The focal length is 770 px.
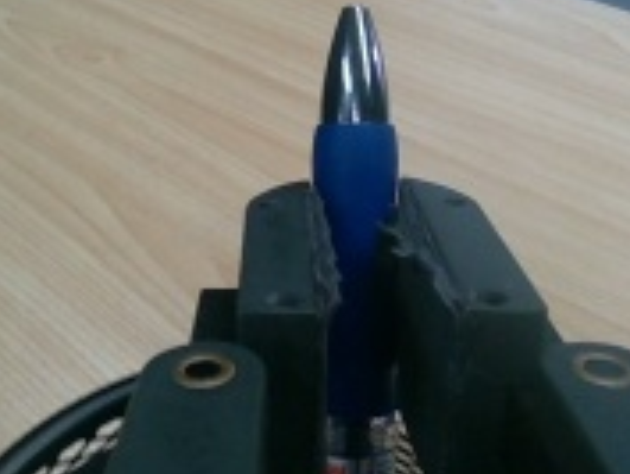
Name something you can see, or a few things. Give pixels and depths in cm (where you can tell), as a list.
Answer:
- black mesh pen cup (72,447)
- blue pen (354,158): 10.3 cm

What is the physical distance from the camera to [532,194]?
0.293 m

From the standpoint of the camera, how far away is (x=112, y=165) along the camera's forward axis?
0.299 metres

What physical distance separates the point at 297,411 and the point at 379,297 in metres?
0.025

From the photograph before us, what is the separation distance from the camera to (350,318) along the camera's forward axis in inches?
3.89

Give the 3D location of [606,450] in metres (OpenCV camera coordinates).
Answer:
(0.023, 0.017, 0.062)

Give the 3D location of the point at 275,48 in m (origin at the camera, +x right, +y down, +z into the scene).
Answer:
(-0.019, -0.090, 0.364)

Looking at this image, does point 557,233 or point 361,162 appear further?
point 557,233

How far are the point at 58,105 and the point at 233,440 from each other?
0.961 ft

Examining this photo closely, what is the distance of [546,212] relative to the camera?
28.6 centimetres

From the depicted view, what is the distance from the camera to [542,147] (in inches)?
12.36

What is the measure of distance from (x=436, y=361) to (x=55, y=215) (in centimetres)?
22.5

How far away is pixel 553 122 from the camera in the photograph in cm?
32.6

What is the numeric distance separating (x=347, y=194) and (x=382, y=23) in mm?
300

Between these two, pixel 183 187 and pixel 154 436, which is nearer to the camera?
pixel 154 436

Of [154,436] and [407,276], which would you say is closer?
[154,436]

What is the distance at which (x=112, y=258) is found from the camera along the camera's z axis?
0.264 metres

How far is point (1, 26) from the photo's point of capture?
1.226 feet
